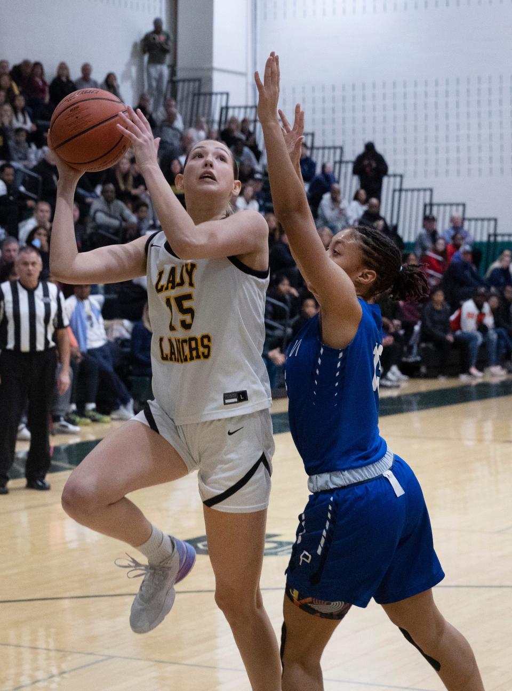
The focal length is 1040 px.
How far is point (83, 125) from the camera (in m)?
3.336
